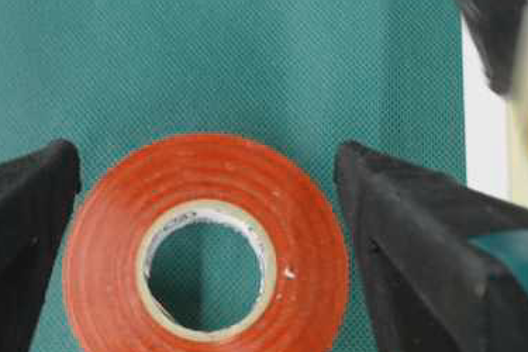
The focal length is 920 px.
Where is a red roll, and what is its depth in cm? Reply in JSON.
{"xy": [234, 182], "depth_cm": 24.5}
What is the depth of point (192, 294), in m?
0.253
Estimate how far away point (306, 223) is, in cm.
24.2
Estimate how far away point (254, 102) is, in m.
0.270
